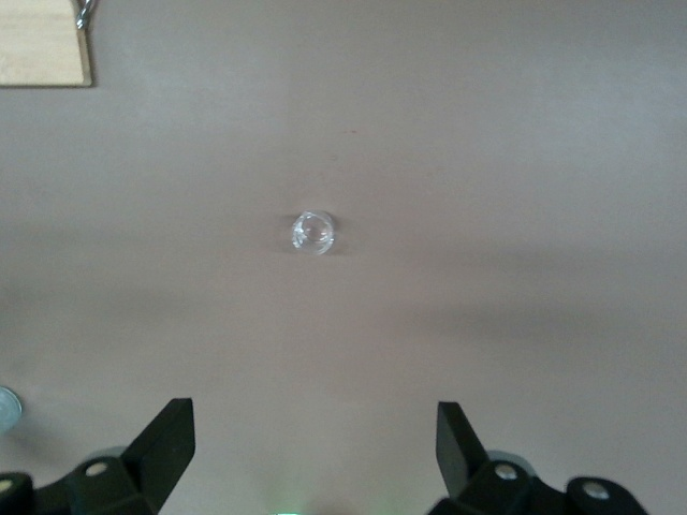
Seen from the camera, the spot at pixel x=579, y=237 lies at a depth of 21.0 in.
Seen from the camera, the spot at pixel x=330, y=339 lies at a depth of 22.7 in.
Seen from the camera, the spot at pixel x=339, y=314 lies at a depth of 22.4 in.
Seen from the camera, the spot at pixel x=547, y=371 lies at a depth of 23.0 in.
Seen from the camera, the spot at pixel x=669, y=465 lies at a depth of 24.3 in.
